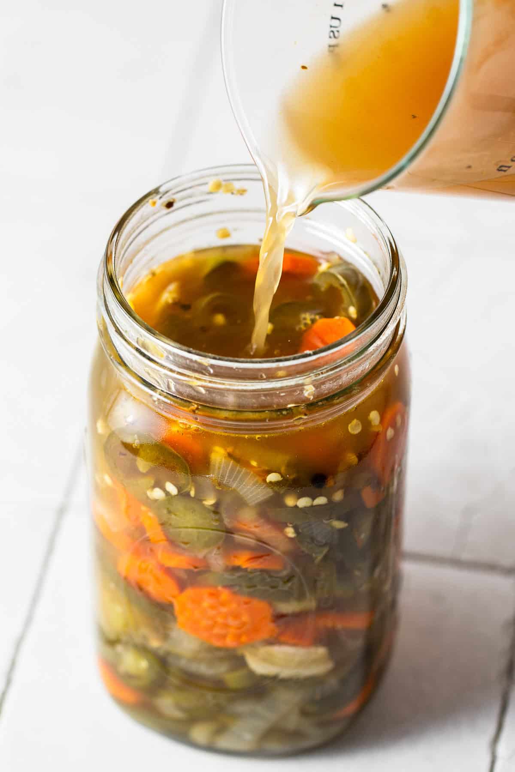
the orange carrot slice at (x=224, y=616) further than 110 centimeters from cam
No
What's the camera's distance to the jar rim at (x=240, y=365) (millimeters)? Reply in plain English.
Seen from the camera, the jar rim at (x=240, y=365) lies at a depth of 451 millimeters.
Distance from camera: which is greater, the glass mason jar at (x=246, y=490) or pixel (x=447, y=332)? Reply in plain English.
Comparing pixel (x=447, y=332) and the glass mason jar at (x=246, y=490), the more distant object is pixel (x=447, y=332).
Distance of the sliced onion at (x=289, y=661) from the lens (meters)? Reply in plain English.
The camera is separated from the sliced onion at (x=289, y=661) by 0.523 meters.
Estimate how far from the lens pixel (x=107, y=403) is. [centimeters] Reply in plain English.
From the lens, pixel (x=107, y=403) is about 49.0 centimeters away.
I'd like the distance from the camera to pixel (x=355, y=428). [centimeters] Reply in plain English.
Pixel (x=355, y=428) appears at a camera distance of 47.8 centimeters.
